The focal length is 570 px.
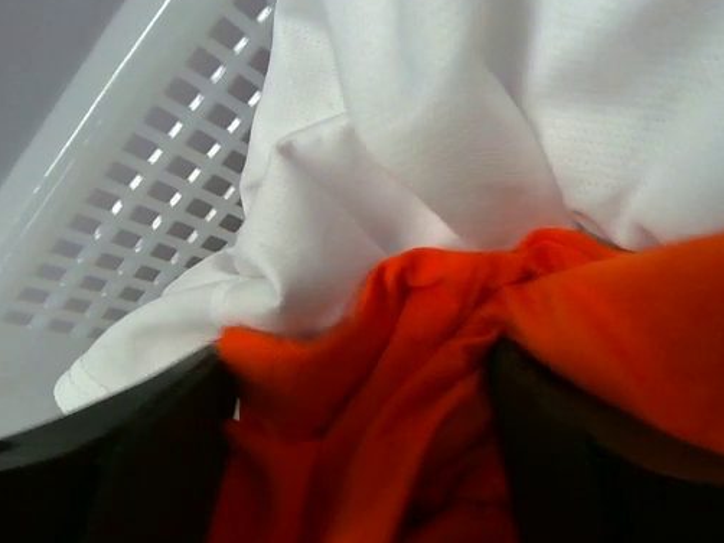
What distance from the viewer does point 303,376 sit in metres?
0.13

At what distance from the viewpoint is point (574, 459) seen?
7.9 centimetres

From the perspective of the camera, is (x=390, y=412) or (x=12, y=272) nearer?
(x=390, y=412)

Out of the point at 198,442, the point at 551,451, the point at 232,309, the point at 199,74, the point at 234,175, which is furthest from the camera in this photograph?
the point at 234,175

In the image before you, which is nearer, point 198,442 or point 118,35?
point 198,442

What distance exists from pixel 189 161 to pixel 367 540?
0.382ft

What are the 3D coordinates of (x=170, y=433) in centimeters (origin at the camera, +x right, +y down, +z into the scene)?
(-3.4, 2.9, 10.0)

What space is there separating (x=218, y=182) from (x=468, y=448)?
0.11 metres

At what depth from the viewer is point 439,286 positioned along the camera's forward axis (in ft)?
0.44

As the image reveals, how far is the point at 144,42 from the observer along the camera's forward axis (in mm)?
150

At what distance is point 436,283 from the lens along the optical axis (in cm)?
13.4

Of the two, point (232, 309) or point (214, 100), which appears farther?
point (214, 100)

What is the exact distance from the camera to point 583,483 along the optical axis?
0.248ft

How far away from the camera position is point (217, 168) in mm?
178

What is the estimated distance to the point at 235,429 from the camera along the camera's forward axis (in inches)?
5.10

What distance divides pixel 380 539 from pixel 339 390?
0.111 ft

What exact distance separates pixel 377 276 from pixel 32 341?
0.12 meters

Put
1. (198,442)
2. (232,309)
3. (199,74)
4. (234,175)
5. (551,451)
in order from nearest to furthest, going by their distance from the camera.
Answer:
1. (551,451)
2. (198,442)
3. (232,309)
4. (199,74)
5. (234,175)

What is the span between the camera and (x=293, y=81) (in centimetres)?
15.1

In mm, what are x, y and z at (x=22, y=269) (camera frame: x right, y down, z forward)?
(-99, -1, 168)

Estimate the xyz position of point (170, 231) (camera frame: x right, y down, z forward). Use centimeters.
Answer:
(-6.1, -1.3, 18.4)

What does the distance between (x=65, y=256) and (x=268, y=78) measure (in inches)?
3.18
